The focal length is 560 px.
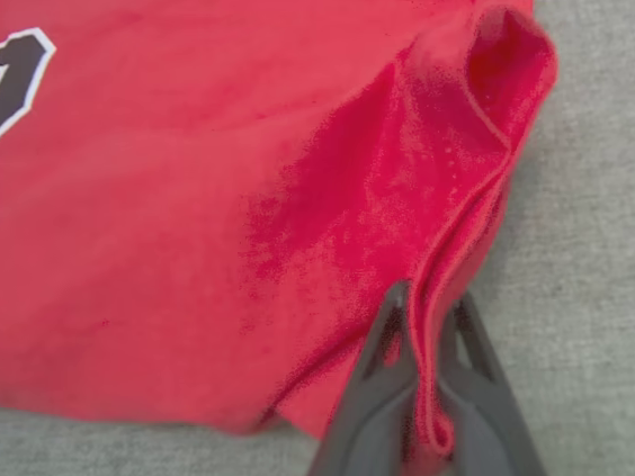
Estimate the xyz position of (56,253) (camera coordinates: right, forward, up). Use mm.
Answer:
(-56, 133, -4)

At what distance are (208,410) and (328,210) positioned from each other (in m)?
0.046

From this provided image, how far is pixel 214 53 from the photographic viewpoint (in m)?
0.165

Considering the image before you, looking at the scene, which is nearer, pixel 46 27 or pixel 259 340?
pixel 259 340

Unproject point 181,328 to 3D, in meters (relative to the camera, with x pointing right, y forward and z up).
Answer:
(-0.027, 0.119, -0.018)

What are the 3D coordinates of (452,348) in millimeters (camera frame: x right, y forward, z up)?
(21, 84, -17)

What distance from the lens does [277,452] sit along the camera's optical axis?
0.352 ft

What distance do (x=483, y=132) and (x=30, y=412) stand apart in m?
0.114

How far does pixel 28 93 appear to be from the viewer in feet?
0.584

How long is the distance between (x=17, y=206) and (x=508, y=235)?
115mm

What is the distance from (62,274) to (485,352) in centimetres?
9.3

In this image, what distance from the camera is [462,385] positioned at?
7.5 centimetres

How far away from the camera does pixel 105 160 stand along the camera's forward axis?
0.469 ft

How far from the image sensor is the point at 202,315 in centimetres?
11.9

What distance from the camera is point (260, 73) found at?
0.508 ft

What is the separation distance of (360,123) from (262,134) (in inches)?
0.86

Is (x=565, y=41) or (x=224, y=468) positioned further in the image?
(x=565, y=41)

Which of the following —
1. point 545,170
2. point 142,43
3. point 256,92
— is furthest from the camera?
point 142,43

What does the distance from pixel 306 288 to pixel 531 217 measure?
1.94 inches

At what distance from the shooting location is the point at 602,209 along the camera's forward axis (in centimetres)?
10.7

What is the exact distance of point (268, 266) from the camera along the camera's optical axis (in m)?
0.119

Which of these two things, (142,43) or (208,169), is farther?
(142,43)

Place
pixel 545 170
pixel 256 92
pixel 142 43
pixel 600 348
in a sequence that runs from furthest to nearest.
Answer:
1. pixel 142 43
2. pixel 256 92
3. pixel 545 170
4. pixel 600 348
